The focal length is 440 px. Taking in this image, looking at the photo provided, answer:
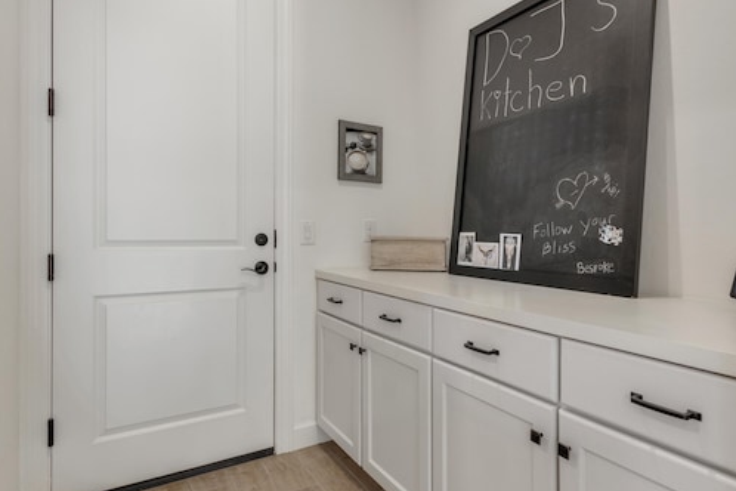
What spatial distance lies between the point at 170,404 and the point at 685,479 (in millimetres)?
1942

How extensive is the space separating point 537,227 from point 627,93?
56 centimetres

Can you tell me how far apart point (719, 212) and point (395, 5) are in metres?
2.05

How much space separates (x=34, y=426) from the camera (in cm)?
182

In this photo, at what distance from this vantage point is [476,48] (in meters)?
2.07

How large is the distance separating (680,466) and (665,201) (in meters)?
0.87

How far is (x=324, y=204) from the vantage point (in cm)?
232

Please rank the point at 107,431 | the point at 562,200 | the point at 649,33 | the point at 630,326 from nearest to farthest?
the point at 630,326
the point at 649,33
the point at 562,200
the point at 107,431

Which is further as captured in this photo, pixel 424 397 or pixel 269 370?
pixel 269 370

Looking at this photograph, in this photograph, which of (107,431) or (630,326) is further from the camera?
(107,431)

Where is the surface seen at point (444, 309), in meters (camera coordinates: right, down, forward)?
(0.25, 0.20, 1.39)

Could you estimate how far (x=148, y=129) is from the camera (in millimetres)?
1977

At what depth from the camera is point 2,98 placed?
1.52 metres

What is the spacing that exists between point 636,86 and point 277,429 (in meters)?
2.13

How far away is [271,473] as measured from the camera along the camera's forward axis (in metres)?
2.07

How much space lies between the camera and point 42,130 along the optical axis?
1.80 m

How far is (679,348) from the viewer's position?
2.49ft

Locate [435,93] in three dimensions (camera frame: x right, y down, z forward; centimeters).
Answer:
(38, -85, 241)

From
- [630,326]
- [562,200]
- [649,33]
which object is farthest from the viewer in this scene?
[562,200]

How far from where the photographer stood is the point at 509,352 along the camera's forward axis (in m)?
1.13

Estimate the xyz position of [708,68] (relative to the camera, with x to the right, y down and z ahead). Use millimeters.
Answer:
(1025, -531, 1214)

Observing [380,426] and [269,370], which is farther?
[269,370]

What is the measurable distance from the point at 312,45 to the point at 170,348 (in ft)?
5.32
